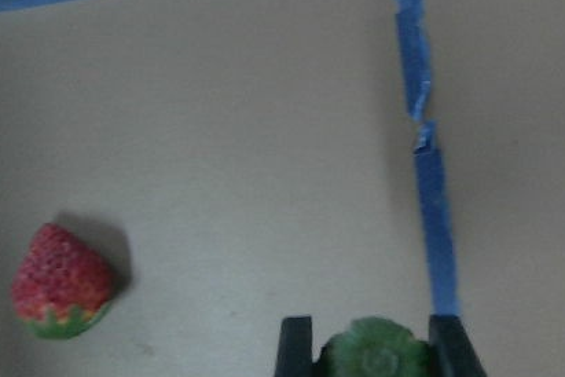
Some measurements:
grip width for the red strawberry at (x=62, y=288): 3 cm.
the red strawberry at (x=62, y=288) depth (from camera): 21 cm.
